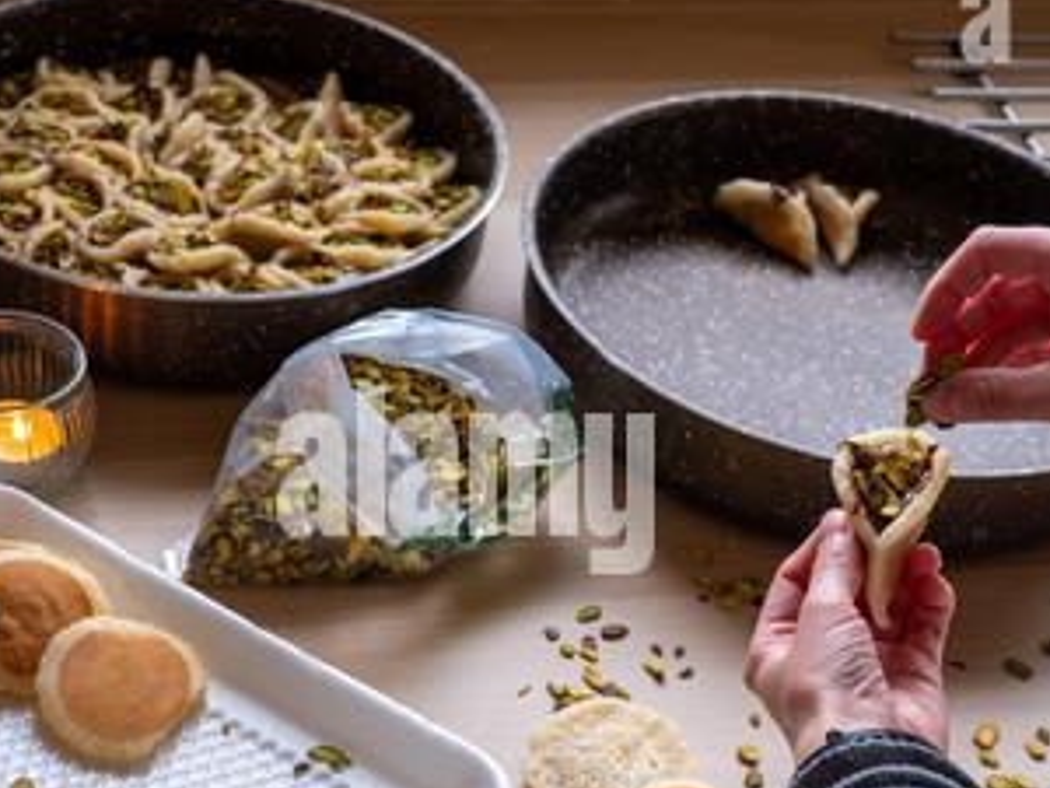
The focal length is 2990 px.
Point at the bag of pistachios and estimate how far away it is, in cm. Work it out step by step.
Position in the image: (386, 453)
Endpoints: (194, 541), (565, 376)
Apparent span = √((565 - 194)² + (541 - 376)²) = 406 px
Real span ≈ 15.9 cm
Depth = focal length · real span / apparent span = 2990 · 15.9 / 406 = 117.1 cm
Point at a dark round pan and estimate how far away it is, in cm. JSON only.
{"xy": [785, 323], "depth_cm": 132.4}
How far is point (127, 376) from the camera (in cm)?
124.8
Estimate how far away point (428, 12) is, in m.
1.552
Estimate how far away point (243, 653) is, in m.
1.116
